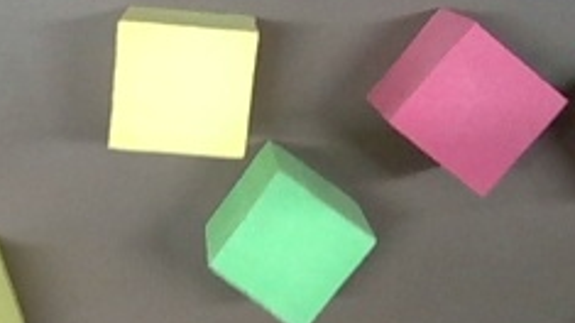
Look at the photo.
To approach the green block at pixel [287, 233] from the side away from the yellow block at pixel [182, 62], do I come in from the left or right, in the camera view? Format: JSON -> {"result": "right"}
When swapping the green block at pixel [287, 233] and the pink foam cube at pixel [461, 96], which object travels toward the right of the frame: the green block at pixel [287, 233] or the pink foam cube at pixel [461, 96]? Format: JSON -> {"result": "the green block"}
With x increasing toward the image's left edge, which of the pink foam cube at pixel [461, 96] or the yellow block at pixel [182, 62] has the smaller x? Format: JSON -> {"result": "the pink foam cube"}
